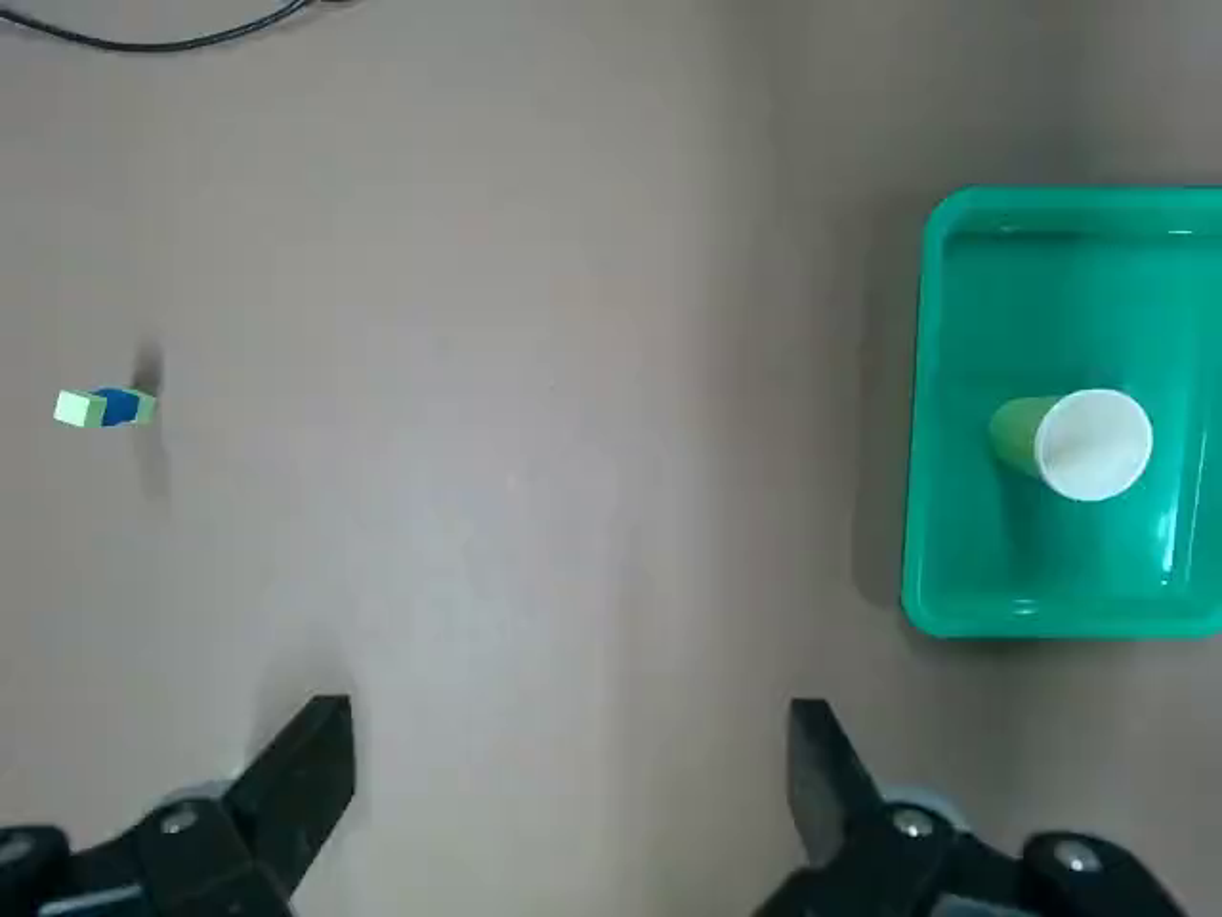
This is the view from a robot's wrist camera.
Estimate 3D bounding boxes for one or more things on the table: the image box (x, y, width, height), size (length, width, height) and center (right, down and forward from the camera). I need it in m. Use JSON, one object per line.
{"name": "blue and green block", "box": [53, 388, 104, 40], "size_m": [0.027, 0.022, 0.077], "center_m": [-0.366, -0.038, 0.540]}

